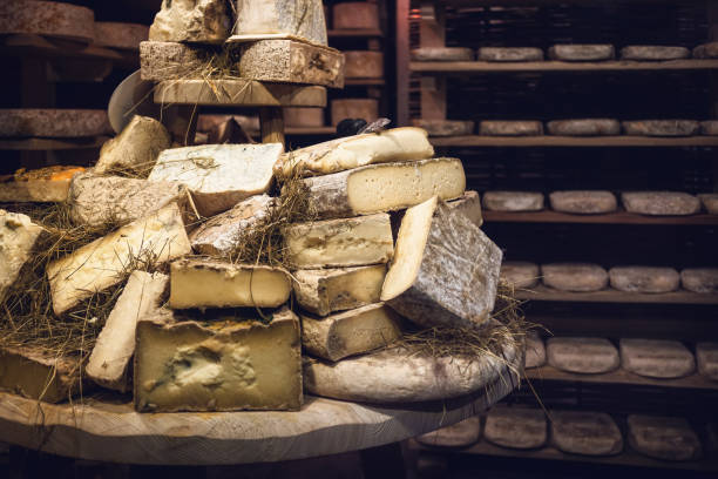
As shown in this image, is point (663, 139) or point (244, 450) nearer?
point (244, 450)

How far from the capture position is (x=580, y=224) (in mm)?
3779

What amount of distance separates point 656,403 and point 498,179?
151cm

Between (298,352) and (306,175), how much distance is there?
1.74ft

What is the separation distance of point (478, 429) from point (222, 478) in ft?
4.16

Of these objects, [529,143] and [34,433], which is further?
[529,143]

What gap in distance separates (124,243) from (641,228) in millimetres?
2947

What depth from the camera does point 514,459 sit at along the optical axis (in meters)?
3.69

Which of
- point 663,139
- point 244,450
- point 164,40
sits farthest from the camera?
point 663,139

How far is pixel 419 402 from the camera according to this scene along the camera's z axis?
151 centimetres

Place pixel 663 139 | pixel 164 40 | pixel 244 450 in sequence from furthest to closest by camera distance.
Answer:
pixel 663 139 → pixel 164 40 → pixel 244 450

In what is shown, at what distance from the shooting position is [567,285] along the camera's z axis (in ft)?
10.8

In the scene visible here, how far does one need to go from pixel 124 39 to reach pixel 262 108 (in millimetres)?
1136

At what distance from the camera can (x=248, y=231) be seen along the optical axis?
1.67m

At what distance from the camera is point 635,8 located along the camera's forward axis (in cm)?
361

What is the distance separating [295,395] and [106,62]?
2183 mm

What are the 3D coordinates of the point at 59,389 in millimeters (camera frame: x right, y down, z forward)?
(-650, 324, 1467)

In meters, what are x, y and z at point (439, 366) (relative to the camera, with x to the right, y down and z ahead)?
(0.18, 0.29, 1.52)

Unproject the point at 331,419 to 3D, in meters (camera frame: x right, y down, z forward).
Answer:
(-0.06, 0.38, 1.42)

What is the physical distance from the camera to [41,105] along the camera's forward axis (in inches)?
111

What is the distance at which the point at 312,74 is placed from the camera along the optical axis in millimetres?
2109

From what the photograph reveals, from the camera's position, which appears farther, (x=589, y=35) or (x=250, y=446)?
(x=589, y=35)

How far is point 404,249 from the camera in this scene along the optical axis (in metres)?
1.70
